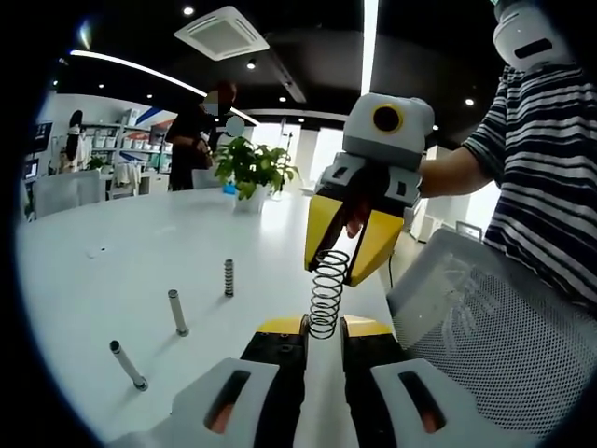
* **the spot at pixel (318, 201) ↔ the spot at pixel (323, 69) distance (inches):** 145.8
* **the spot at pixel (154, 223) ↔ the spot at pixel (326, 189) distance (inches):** 23.0
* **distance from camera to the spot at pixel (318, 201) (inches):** 4.7
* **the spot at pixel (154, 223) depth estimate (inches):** 17.7
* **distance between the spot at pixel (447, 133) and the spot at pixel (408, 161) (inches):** 197.0
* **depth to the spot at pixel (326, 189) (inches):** 5.2
